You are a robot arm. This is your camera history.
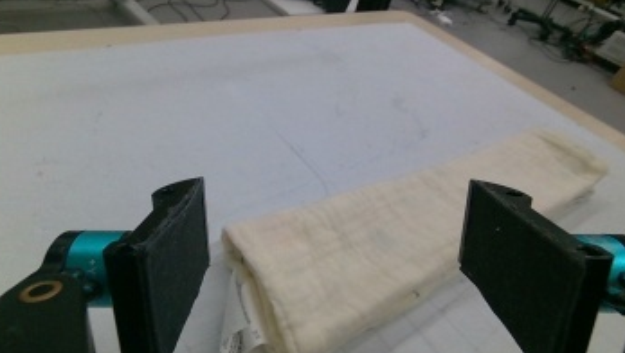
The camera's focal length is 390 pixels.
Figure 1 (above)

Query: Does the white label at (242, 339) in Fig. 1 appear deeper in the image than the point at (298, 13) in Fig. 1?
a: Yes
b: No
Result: b
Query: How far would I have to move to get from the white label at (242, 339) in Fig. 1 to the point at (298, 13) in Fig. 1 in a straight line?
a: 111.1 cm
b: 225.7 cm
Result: b
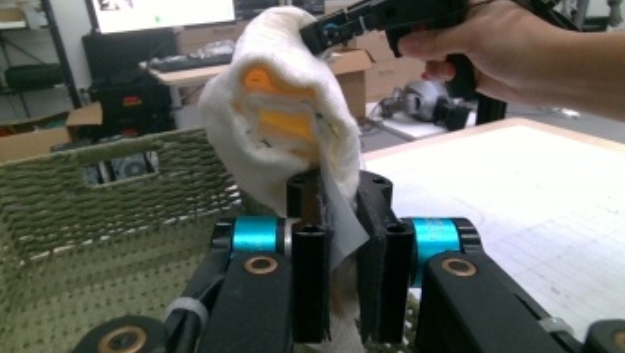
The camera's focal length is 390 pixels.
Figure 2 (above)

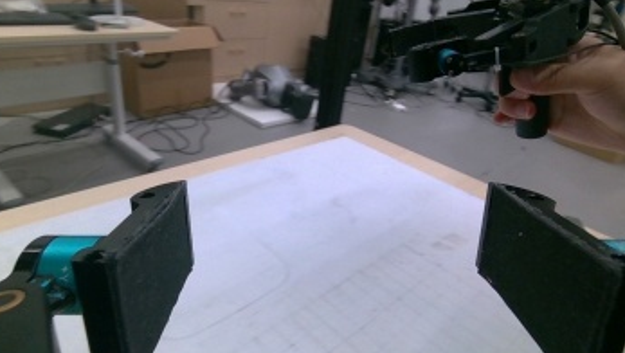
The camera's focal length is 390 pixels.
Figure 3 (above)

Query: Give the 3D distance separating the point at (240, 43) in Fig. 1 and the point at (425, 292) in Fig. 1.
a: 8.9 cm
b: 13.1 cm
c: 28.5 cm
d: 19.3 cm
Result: c
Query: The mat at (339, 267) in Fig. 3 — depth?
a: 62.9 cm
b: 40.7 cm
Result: b
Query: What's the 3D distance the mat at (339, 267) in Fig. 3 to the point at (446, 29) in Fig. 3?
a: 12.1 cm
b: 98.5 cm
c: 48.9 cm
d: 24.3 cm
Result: d
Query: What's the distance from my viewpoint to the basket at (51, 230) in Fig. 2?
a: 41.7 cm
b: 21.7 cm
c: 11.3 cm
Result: a
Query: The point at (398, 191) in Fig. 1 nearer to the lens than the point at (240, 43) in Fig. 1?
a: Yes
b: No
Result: a
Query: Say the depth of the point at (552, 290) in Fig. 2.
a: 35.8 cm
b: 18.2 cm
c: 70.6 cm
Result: a
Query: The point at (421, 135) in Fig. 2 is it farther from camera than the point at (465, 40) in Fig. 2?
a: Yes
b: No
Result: a
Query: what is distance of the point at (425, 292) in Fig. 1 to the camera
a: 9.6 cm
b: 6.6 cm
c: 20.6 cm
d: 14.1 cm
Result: c
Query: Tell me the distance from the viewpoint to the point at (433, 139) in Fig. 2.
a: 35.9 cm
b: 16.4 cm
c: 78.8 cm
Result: c
